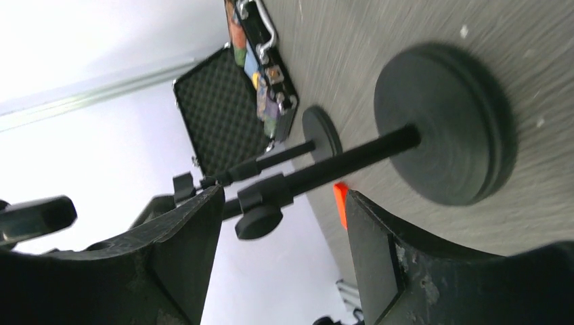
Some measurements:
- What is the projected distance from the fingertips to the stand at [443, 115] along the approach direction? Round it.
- 6 centimeters
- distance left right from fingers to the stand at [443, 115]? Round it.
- 10 centimeters right
